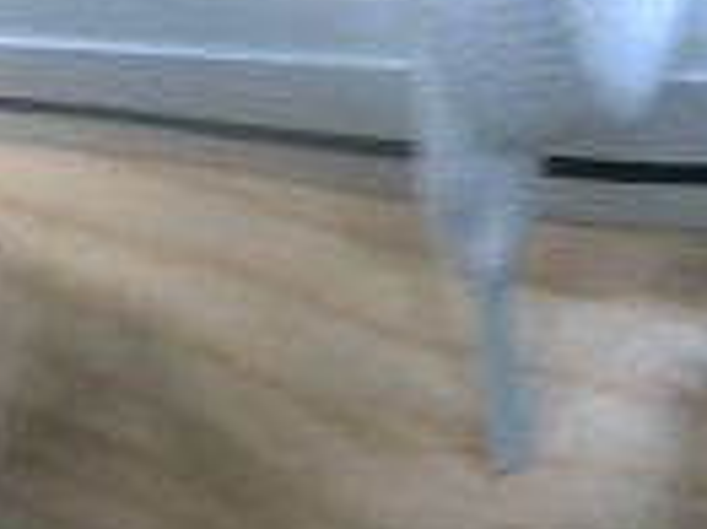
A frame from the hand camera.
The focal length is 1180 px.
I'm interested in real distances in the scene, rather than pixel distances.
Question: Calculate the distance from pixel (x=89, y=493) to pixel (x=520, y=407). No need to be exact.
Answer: 4 cm

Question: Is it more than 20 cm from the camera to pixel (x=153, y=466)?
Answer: No

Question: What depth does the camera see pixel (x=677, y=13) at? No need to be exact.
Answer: 9 cm

